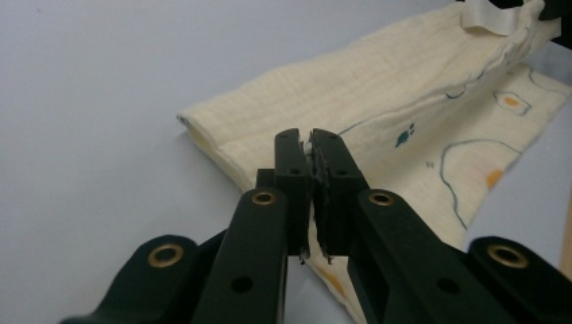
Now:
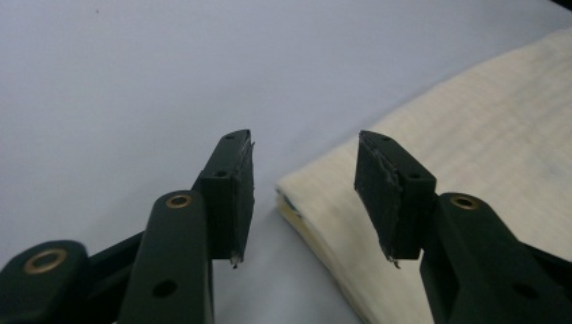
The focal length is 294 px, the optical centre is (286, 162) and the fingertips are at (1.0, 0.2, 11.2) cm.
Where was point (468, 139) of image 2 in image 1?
[348, 77]
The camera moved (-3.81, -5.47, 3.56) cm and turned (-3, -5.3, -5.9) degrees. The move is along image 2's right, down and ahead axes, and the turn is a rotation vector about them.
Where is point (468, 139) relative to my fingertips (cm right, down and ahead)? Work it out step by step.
In image 1: (348, 77)
Lens distortion: small
With the camera's turn undone = (348, 77) rotated by (3, 5.3, 5.9) degrees = (388, 66)
Shift in x = 388 - 468 = -80 px
Pixels from centre = 388 - 286 = 102 px
Depth = (focal length × move right - pixels from centre × move ahead) / shift = (294 × (-3.81) - 102 × 3.56) / (-80) = (-1120.14 - 363.12) / (-80) = -1483.26 / (-80) = 18.5 cm
Right of the camera ≈ 11.6 cm
Down from the camera ≈ -1.4 cm
From the fingertips = (right, down, depth) - fingertips = (11.6, -1.4, 18.5) - (1.0, 0.2, 11.2) = (10.6, -1.6, 7.3) cm
Is that point where the fingertips would close? no
